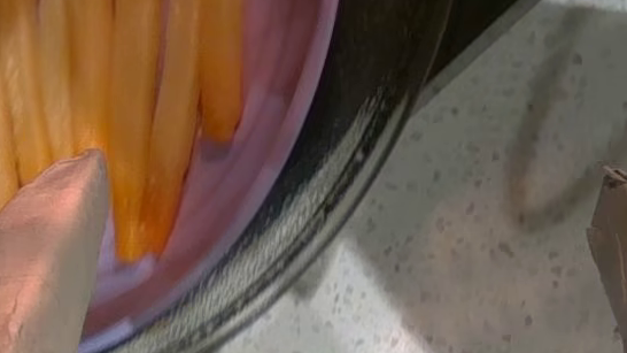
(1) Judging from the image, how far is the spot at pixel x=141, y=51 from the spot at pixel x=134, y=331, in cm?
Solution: ~6.3cm
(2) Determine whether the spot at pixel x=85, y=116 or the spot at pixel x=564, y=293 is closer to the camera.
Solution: the spot at pixel x=85, y=116
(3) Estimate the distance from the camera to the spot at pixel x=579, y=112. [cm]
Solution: ~21.5cm
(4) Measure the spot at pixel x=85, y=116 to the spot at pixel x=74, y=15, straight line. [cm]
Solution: ~2.3cm
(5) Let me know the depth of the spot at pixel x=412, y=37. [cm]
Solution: ~15.4cm
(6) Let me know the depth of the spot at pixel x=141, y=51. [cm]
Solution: ~16.4cm
